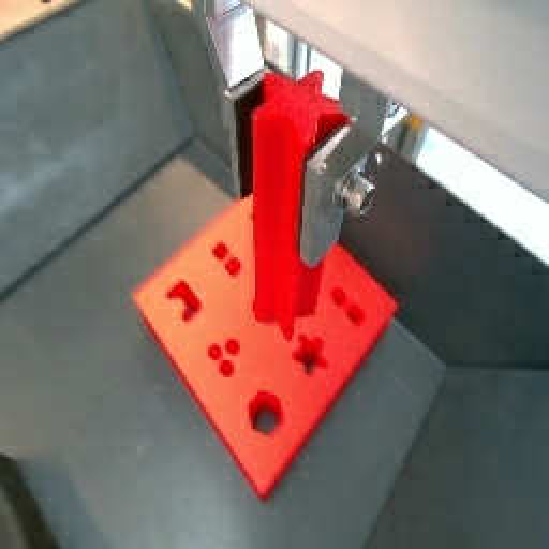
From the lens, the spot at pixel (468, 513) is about 30.4 cm away.
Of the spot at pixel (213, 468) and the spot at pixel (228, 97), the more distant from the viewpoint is the spot at pixel (213, 468).
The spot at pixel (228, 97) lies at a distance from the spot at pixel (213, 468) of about 32.8 cm.
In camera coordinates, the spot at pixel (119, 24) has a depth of 52.6 cm.
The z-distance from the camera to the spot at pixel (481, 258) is 33.9 cm.
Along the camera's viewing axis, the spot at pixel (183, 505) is 35.8 cm out.
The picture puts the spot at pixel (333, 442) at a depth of 38.9 cm.
